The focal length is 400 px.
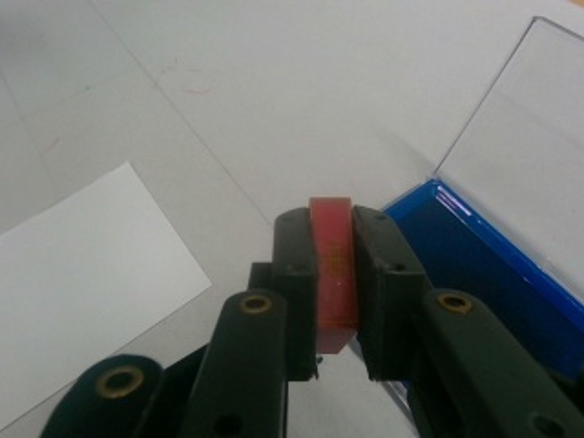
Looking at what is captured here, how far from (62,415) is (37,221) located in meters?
0.219

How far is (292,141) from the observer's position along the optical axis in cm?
25.1

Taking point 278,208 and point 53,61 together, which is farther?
point 53,61

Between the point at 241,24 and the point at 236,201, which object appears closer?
the point at 236,201

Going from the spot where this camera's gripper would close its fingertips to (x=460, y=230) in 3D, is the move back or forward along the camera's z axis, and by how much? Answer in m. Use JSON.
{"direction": "forward", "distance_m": 0.079}

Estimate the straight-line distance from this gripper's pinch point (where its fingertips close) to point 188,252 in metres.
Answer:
0.121

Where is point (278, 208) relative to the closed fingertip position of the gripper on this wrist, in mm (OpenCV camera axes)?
(-17, -12, 112)

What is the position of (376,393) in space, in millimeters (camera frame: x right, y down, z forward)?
(37, 75, 170)

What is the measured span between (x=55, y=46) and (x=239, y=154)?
0.206m

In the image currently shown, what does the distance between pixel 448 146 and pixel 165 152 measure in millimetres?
176

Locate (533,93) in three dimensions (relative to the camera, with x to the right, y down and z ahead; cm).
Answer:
(15.9, -8.2, 25.7)

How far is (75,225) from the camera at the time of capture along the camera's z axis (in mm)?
229

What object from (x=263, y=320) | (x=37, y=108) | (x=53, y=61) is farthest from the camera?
(x=53, y=61)

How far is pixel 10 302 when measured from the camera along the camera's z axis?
20.7cm

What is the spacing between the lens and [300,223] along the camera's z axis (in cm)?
10.1

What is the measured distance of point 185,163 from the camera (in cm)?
24.8

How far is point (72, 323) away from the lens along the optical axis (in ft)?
0.649

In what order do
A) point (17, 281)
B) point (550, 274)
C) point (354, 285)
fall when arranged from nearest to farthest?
point (354, 285) → point (550, 274) → point (17, 281)

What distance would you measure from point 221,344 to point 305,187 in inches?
6.90

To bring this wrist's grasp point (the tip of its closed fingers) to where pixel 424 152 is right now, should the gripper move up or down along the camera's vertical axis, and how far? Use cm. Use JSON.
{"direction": "up", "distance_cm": 4.7}

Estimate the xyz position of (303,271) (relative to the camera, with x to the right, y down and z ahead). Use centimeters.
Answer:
(0.2, 1.0, 7.9)

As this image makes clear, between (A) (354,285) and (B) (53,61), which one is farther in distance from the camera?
(B) (53,61)

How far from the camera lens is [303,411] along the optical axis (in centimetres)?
16.9

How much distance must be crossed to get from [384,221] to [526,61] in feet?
0.831

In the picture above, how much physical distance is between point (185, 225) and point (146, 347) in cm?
6.8

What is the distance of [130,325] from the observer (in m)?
0.195

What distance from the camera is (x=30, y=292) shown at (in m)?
0.209
